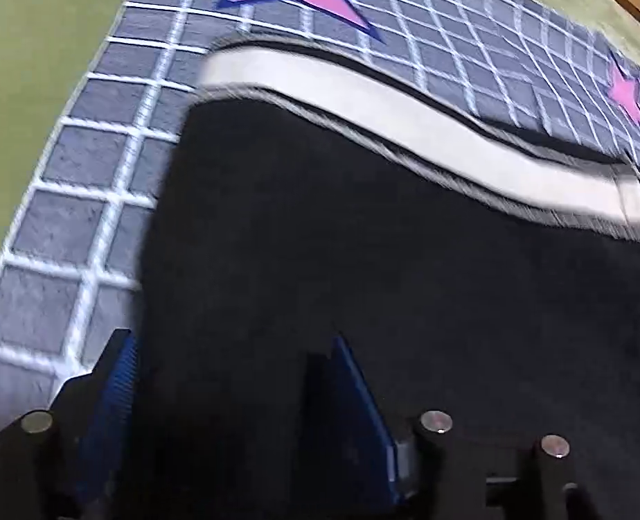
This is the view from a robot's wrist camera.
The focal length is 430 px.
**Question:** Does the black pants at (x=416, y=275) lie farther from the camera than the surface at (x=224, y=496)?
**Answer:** yep

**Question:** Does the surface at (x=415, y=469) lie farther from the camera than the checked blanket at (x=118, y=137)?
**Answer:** nope

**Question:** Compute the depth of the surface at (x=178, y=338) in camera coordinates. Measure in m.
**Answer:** I'd estimate 0.127 m.

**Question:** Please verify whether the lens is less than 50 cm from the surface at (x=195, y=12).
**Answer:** yep

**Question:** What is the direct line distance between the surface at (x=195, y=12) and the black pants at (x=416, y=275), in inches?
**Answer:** About 8.8 in, straight-line.

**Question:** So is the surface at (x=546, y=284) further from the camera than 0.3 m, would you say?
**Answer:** nope

